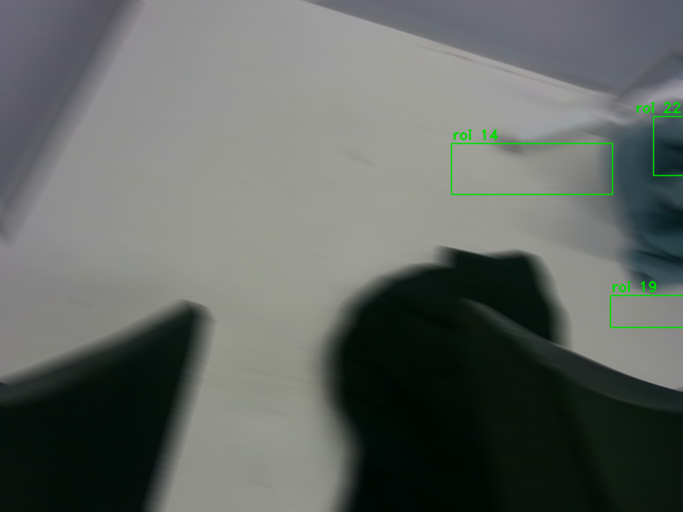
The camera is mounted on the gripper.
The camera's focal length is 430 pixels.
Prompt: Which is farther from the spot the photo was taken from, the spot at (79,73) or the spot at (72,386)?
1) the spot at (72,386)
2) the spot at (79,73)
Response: 2

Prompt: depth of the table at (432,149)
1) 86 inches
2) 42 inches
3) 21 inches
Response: 3

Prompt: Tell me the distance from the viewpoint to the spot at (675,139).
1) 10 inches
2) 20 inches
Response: 2

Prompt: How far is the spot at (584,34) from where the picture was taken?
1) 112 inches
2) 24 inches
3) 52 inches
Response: 2

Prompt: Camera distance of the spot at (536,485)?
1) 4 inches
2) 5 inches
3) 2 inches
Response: 1

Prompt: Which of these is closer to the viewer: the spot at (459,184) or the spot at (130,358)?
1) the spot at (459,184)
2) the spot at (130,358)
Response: 2

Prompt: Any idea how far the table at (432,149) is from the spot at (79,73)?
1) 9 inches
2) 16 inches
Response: 2

